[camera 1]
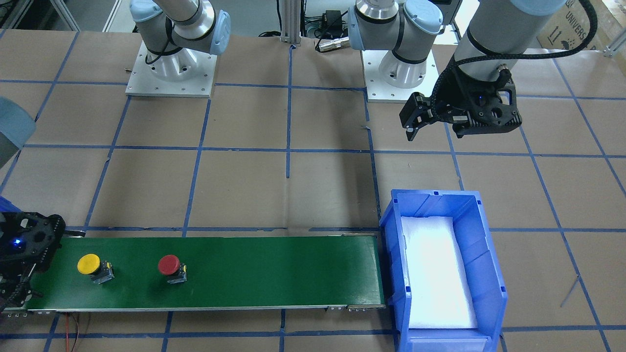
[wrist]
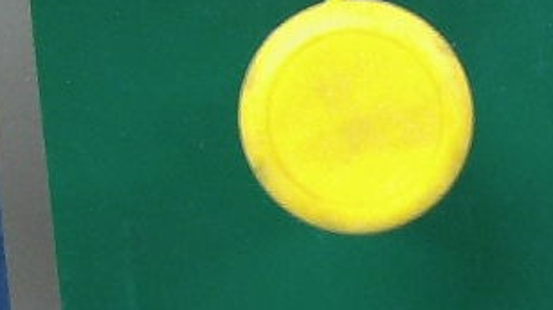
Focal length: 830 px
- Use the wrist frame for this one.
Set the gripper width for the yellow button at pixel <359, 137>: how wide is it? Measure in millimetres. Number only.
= 46
